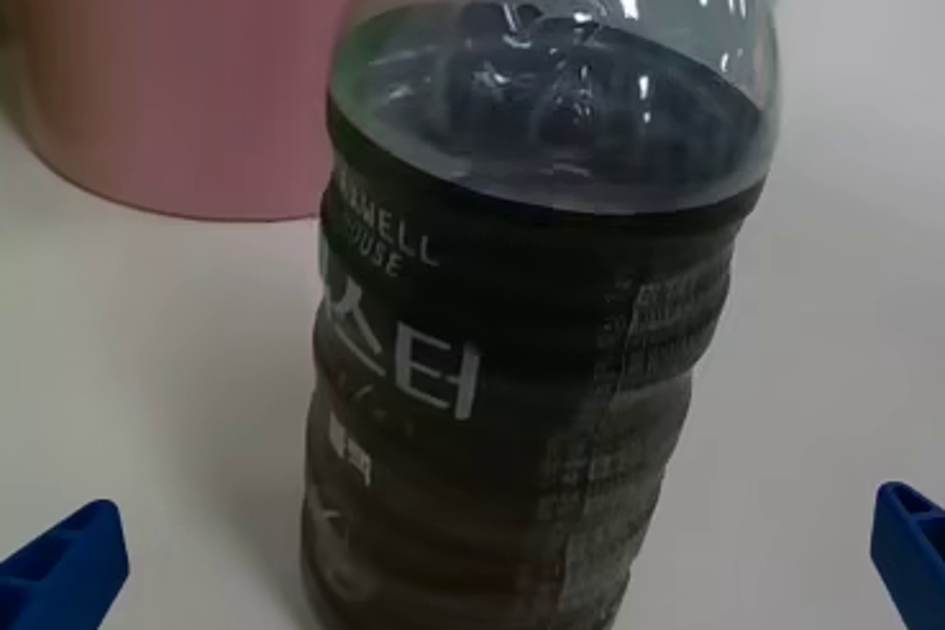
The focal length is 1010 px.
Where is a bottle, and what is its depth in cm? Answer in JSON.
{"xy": [549, 139], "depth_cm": 12.8}
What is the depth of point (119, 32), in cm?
28.7
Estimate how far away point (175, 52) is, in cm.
28.8
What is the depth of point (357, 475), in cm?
16.9
